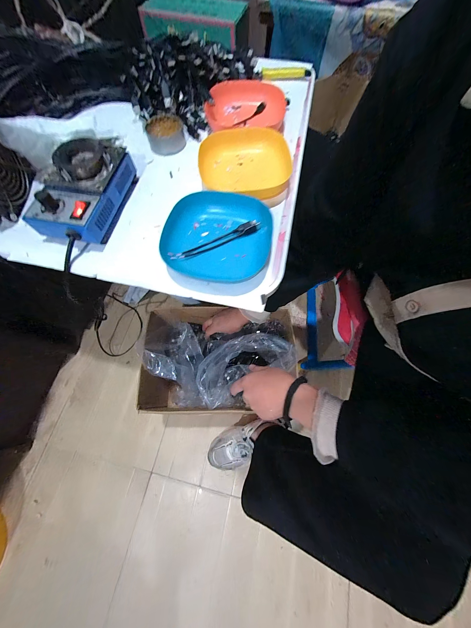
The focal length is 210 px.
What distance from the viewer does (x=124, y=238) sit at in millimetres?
318

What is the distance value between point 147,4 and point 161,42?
1.851 feet

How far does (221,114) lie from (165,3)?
701mm

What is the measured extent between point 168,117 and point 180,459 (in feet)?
2.79

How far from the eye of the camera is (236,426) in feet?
2.23

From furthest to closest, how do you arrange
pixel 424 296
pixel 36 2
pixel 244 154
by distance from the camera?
pixel 36 2 → pixel 244 154 → pixel 424 296

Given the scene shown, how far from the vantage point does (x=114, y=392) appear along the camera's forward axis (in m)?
0.73

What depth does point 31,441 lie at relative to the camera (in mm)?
661

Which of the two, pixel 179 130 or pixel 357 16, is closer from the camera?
pixel 179 130

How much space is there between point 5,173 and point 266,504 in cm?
70.2

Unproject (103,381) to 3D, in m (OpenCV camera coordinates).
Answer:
(-0.451, 0.230, 0.733)

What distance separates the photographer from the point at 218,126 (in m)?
0.40

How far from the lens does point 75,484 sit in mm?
638

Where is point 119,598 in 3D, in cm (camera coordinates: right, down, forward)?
(-29.9, 73.4, 55.2)

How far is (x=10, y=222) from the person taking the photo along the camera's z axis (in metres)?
0.32

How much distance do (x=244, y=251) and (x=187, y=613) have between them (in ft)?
2.84

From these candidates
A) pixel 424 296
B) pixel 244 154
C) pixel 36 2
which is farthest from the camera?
pixel 36 2

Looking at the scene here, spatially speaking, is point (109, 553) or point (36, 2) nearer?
point (36, 2)

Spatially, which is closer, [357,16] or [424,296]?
[424,296]

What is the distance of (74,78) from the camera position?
404 millimetres

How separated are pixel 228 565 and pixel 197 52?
3.753 feet

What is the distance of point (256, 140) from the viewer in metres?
0.36

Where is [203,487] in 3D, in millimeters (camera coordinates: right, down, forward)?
(-95, 517, 637)
